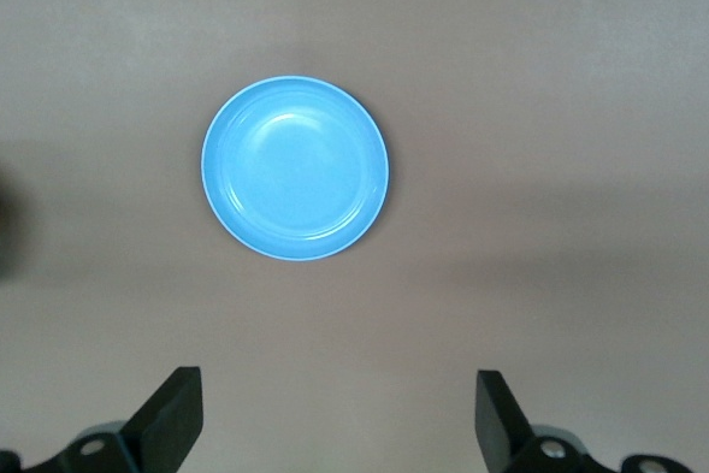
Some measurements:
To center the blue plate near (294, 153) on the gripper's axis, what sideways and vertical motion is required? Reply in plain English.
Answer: 0.072 m to the left and 0.080 m up to line up with the blue plate near (294, 153).
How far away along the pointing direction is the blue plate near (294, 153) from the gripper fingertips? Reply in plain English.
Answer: 0.354 m.
